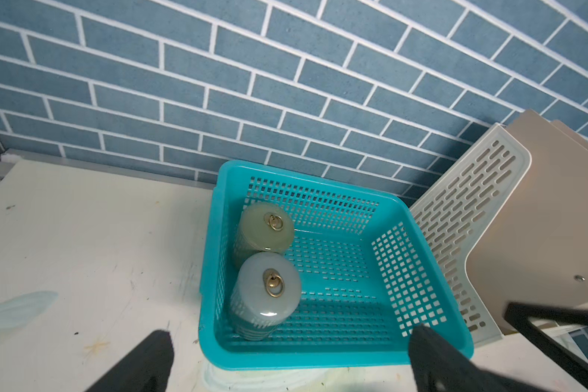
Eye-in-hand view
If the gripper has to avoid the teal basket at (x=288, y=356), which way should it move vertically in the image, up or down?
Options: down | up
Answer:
up
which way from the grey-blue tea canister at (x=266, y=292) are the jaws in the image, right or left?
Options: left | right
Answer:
right
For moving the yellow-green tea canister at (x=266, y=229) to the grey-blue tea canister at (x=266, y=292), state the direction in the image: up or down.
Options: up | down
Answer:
down
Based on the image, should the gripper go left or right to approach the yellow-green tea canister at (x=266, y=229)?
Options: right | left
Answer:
left
